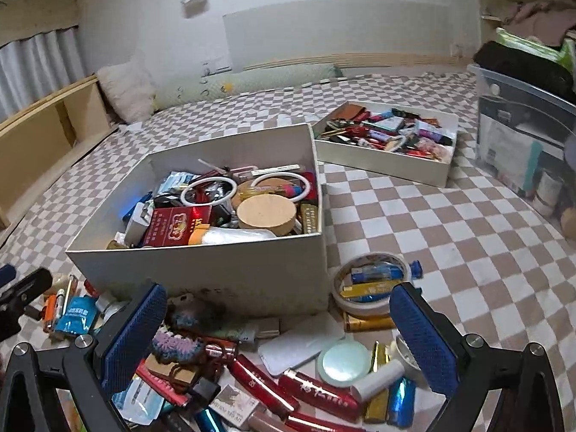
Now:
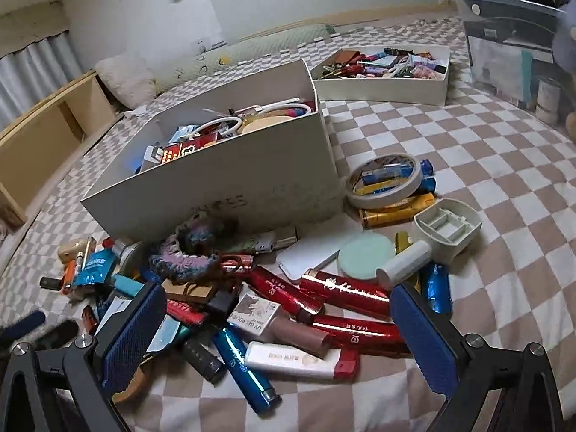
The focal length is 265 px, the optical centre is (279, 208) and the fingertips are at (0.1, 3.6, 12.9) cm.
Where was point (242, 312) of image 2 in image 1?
[223, 401]
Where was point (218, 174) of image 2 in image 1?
[209, 268]
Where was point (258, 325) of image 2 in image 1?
[238, 417]
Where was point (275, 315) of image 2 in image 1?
[254, 410]
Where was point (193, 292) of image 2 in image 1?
[178, 375]
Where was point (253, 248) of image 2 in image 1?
[237, 337]
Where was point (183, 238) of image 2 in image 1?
[169, 315]
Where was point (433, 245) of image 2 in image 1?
[406, 367]
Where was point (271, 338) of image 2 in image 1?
[249, 429]
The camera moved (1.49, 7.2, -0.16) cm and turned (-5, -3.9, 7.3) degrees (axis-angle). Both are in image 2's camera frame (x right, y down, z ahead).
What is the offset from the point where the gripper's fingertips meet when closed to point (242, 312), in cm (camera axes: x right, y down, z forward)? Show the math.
In image 1: (223, 401)
Lens distortion: too large to triangulate
Estimated depth ≈ 19.8 cm
Right of the camera ≈ -3.0 cm
Down from the camera ≈ 8.3 cm
From the fingertips = (right, down, depth) - fingertips = (-3.0, 8.3, 19.8) - (0.1, 3.6, 12.9) = (-3.1, 4.7, 6.9) cm
Between the fingers? no
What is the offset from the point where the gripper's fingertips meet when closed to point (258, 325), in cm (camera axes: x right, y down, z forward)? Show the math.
In image 1: (238, 417)
Lens distortion: too large to triangulate
Estimated depth ≈ 18.2 cm
Right of the camera ≈ -1.6 cm
Down from the camera ≈ 8.7 cm
From the fingertips = (right, down, depth) - fingertips = (-1.6, 8.7, 18.2) - (0.1, 3.6, 12.9) = (-1.7, 5.1, 5.3) cm
Between the fingers? no
